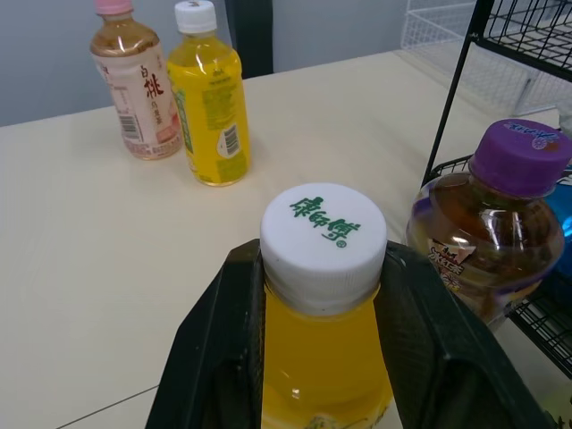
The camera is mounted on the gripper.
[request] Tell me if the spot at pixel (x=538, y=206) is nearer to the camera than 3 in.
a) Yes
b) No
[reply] b)
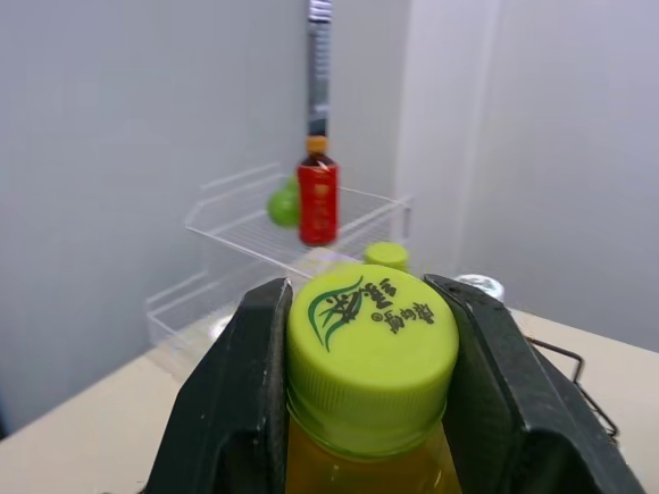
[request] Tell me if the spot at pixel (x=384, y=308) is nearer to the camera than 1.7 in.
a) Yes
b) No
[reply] b)
